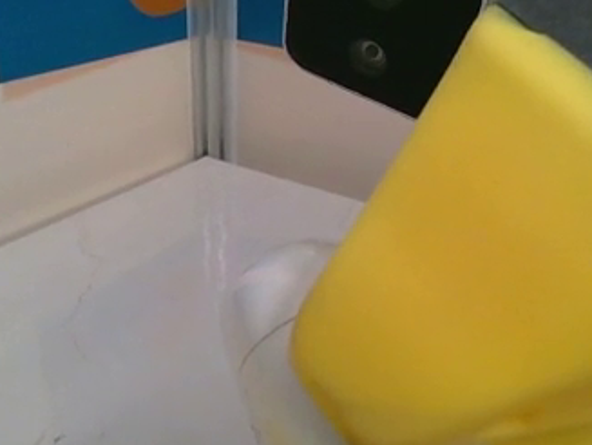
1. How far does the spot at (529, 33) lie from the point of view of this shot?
0.060 metres
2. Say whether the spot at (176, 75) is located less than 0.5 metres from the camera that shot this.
no
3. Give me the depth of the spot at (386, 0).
0.141 metres
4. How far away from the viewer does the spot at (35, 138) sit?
0.676 metres
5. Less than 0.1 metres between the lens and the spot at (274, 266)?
yes
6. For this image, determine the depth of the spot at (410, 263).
0.061 metres
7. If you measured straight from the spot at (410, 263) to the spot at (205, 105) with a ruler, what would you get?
0.814 metres
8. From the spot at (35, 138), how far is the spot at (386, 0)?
0.597 metres
